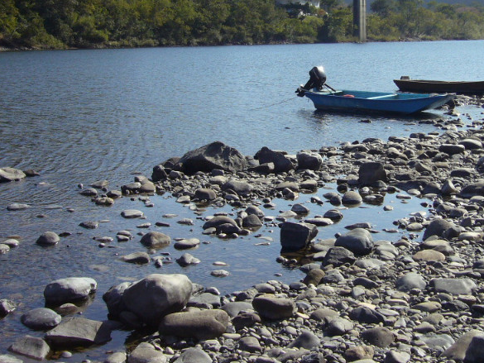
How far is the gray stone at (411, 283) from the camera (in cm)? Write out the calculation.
Edge pixels: (395, 284), (426, 282)
Real size ≈ 35.5 cm
Size in pixels = √((426 - 395)² + (284 - 282)²) = 31 px
Focal length ≈ 590 px
Depth = focal length · real size / size in pixels = 590 · 35.5 / 31 = 675.6 cm
